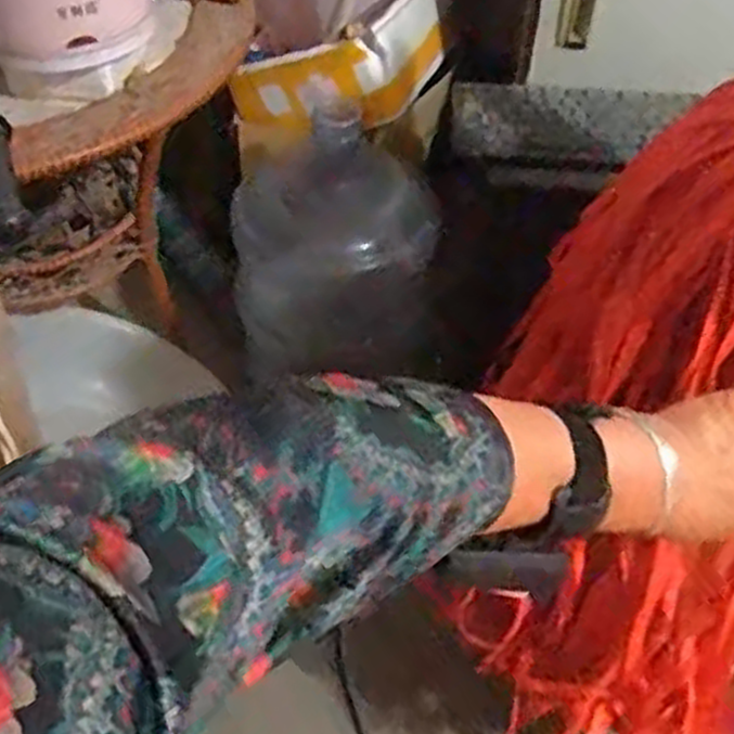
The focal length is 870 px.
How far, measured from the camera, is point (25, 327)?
1.03 meters

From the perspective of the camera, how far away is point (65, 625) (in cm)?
23.0

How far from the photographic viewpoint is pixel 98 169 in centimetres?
119.6

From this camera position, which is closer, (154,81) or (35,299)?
(154,81)

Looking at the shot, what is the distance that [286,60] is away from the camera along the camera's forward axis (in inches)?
41.87

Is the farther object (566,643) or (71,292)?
(71,292)

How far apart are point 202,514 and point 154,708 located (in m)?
0.06

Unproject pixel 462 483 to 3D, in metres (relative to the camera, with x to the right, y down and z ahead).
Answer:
(0.037, 0.044, 0.370)

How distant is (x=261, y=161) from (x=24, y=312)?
34.5cm

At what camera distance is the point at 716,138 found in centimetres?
46.9

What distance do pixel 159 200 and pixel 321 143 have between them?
22.0 cm

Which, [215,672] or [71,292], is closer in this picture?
[215,672]

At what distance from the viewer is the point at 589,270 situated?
55.7 cm

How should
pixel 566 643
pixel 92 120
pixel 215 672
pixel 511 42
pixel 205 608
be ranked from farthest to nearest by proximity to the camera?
pixel 511 42, pixel 92 120, pixel 566 643, pixel 215 672, pixel 205 608

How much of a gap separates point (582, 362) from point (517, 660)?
27.1 centimetres

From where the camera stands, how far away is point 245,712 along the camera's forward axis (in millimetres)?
918

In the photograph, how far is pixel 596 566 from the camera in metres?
0.64

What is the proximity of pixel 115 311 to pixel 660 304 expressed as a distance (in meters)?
0.77

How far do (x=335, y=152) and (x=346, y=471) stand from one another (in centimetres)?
77.2

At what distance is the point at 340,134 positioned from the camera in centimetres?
103.8

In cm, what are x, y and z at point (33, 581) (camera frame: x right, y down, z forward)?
(-8.6, 5.3, 22.9)

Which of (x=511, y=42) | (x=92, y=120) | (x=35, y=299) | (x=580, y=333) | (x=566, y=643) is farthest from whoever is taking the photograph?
(x=511, y=42)

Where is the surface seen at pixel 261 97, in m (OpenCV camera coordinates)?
(-0.133, -0.343, 1.047)
